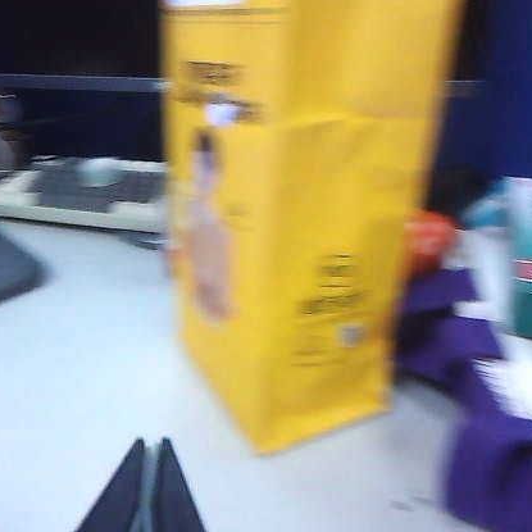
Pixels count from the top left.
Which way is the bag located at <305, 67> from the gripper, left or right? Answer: right
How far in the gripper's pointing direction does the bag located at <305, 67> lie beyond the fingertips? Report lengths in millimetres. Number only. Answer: 223
